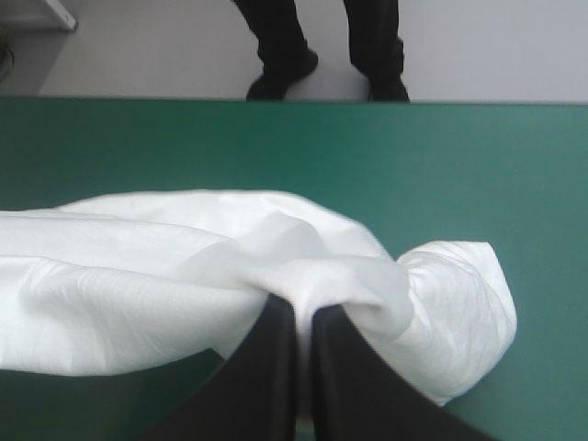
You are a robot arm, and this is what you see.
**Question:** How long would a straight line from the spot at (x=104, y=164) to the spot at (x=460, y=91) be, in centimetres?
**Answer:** Roughly 113.0 centimetres.

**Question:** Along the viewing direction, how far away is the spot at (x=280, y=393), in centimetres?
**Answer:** I'd estimate 7.2 centimetres.

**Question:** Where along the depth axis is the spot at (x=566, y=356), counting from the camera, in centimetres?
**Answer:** The depth is 31.4 centimetres.

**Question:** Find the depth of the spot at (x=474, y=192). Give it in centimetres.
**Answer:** That's 38.7 centimetres.

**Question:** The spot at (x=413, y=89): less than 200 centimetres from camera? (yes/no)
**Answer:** Yes

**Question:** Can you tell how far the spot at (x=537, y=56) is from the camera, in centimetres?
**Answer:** About 134.2 centimetres.

